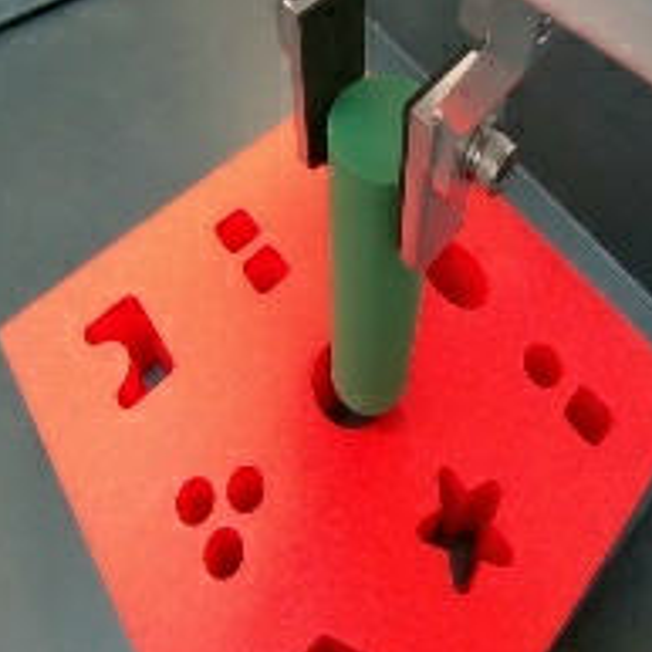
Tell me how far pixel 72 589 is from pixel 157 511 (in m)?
0.072

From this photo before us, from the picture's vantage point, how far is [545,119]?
12.81 inches

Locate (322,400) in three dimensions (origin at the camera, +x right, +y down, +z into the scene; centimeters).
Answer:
(-0.1, 2.7, 26.0)

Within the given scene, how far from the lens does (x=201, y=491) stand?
224mm

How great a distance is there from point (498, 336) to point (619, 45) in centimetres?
19.0

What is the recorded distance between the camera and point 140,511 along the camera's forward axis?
0.702 ft

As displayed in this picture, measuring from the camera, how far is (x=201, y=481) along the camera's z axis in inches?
8.71

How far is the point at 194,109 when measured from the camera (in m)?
0.386

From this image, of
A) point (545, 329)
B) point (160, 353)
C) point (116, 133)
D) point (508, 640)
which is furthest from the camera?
point (116, 133)

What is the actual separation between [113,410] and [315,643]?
0.367 feet

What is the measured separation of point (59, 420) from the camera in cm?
23.1

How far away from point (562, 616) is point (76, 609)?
0.683 ft

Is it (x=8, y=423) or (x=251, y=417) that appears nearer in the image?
(x=251, y=417)

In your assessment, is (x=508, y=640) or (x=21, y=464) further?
(x=21, y=464)

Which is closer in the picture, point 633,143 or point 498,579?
point 498,579

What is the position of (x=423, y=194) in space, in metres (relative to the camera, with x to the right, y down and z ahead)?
(0.023, -0.023, 0.120)

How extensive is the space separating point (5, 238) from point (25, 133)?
0.241 feet

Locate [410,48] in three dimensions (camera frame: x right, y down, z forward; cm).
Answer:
(6.6, -16.3, 40.2)

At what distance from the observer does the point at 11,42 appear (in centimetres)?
42.0

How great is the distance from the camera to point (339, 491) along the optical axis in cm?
21.6

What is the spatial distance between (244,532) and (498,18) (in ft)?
0.548

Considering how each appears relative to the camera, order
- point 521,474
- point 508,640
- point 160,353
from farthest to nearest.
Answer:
1. point 160,353
2. point 521,474
3. point 508,640

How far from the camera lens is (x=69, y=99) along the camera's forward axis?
0.392 m
